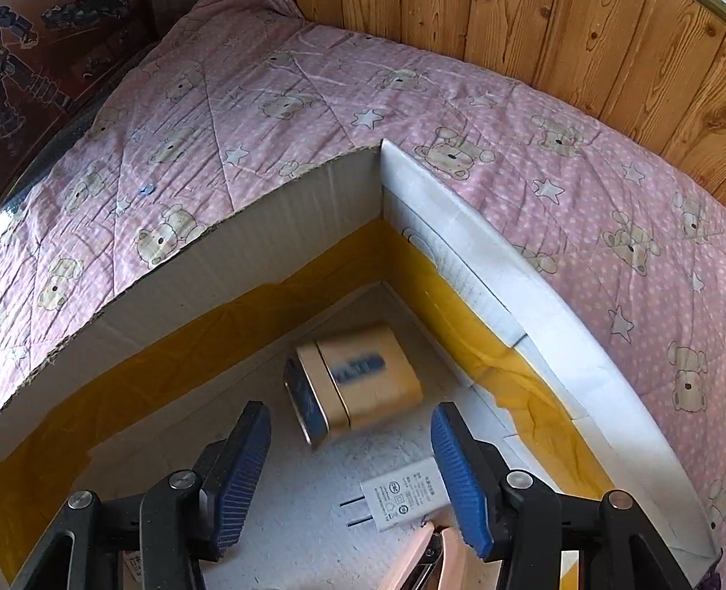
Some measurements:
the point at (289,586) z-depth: 15.8 cm
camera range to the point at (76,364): 10.9 cm
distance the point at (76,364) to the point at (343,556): 17.0 cm
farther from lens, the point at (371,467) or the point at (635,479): the point at (371,467)
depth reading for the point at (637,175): 28.8 cm
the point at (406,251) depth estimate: 17.1 cm
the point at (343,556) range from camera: 16.7 cm
